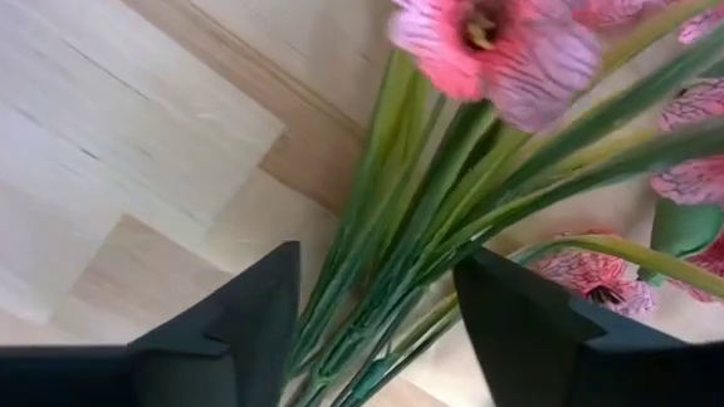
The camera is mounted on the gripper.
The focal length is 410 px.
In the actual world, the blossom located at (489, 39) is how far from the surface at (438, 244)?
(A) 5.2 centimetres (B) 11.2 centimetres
A
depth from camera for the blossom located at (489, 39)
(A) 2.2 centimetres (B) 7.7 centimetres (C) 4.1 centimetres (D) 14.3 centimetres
B
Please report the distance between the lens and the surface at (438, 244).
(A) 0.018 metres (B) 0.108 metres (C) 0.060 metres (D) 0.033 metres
B
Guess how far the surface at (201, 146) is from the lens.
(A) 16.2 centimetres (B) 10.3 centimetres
B
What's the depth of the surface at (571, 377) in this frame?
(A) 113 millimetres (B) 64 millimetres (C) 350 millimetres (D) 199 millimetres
B
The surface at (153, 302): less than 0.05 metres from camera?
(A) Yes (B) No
B
